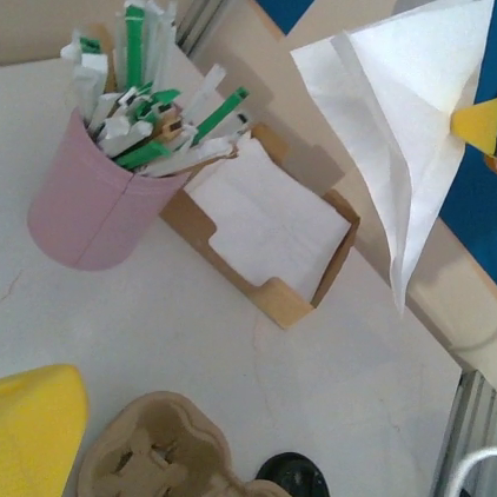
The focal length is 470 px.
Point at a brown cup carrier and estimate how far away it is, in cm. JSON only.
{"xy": [161, 449], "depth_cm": 38.7}
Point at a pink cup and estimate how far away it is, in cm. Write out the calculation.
Location: (93, 209)
Edge pixels: (47, 175), (145, 229)
Size in the image = sqrt((145 - 47)**2 + (229 - 175)**2) = 112 px
Real size ~ 9.2 cm
Distance = focal length * real size / size in the image = 470 * 9.2 / 112 = 38.6 cm
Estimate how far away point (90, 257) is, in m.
0.429
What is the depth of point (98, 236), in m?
0.403
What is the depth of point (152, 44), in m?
0.366
